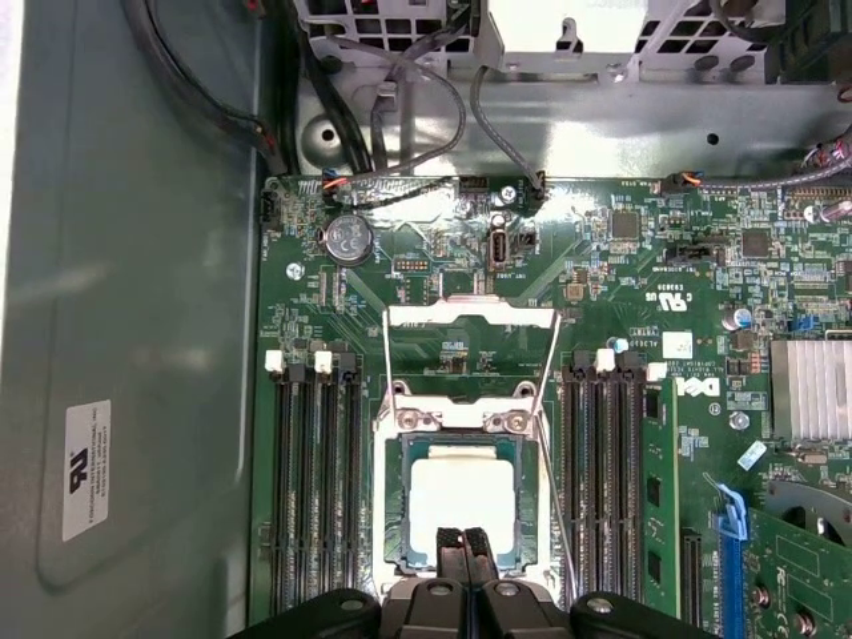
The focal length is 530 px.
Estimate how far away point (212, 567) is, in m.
0.198
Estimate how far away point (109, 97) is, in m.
0.130
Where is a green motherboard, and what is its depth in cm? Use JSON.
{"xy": [675, 292], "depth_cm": 23.1}
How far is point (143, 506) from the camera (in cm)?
14.8
